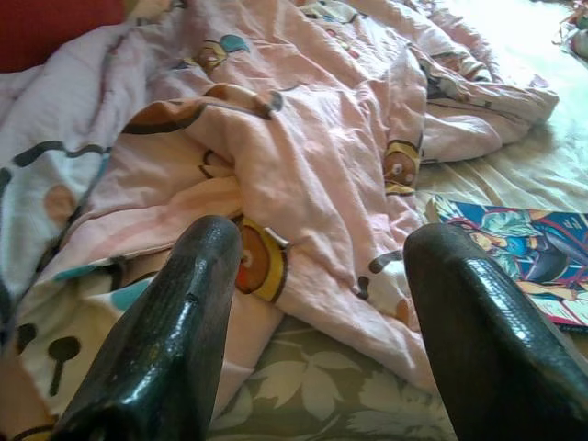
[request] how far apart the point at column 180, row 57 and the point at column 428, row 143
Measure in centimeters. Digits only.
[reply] 37.8
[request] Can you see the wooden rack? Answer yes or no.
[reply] no
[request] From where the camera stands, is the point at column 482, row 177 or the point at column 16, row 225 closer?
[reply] point at column 16, row 225
